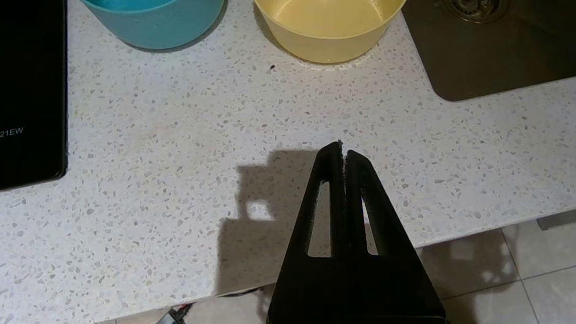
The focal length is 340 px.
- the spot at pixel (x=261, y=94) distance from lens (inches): 12.0
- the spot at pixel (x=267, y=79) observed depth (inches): 12.2
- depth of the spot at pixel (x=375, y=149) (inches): 11.0
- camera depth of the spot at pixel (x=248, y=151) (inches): 11.5
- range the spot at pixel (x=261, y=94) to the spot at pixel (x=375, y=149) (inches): 4.4
